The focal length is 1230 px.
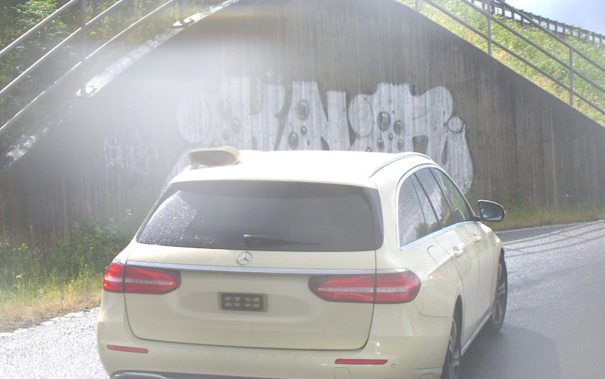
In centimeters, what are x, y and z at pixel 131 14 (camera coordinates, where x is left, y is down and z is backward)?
(242, -245, -1740)

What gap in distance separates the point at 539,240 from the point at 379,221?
36.5 feet

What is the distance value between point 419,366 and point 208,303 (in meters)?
1.04

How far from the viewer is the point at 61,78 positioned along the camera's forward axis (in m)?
15.3

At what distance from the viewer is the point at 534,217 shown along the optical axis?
19649mm

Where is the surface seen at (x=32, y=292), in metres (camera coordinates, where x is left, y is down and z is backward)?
(2.54, 0.97, -11.60)

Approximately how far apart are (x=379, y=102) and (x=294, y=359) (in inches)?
543

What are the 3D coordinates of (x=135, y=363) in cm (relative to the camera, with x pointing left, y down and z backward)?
(81, 84, -596)

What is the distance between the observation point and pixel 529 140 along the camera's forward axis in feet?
71.7

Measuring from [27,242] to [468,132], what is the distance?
31.2ft

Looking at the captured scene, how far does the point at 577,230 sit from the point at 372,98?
3.70 metres

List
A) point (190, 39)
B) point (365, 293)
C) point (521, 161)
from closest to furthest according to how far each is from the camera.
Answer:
point (365, 293) < point (190, 39) < point (521, 161)

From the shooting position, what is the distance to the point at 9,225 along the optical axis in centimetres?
1335

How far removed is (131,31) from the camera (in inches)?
664

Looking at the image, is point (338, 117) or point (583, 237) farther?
point (338, 117)

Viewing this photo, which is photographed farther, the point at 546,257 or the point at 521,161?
the point at 521,161

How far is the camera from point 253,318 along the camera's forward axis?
19.5 feet

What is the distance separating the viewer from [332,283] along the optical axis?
5805 mm

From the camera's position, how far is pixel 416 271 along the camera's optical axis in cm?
604

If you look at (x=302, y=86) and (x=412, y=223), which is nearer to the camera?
(x=412, y=223)

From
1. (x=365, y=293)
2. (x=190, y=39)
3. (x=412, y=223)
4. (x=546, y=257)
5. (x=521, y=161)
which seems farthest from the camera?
(x=521, y=161)

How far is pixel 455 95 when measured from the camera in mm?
20609

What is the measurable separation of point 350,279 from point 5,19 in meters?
10.7
